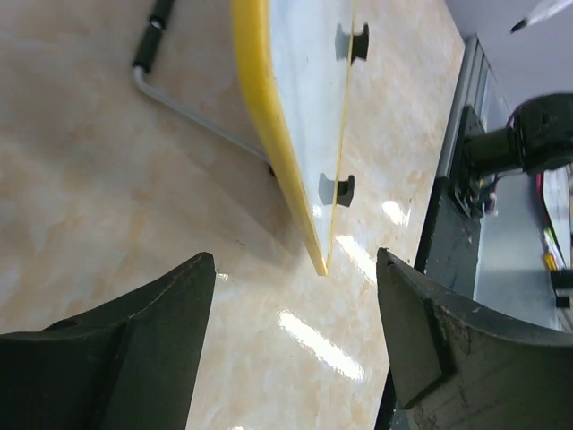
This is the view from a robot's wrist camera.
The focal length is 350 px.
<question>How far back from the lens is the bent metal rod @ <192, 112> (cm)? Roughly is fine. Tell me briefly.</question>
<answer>The camera is separated from the bent metal rod @ <192, 112> by 22cm.</answer>
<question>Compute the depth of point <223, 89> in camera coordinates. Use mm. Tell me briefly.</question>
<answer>Point <223, 89> sits 235mm from the camera.</answer>
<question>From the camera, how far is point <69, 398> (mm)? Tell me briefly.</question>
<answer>In this image, the depth of point <69, 398> is roughly 56mm.</answer>
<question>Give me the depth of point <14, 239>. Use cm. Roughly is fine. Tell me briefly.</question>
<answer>Relative to the camera, point <14, 239> sits at a depth of 15cm.</answer>
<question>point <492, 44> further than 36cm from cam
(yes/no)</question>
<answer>Yes.</answer>
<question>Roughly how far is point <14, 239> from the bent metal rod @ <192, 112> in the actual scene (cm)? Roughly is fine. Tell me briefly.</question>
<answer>The bent metal rod @ <192, 112> lies at a distance from point <14, 239> of about 12cm.</answer>
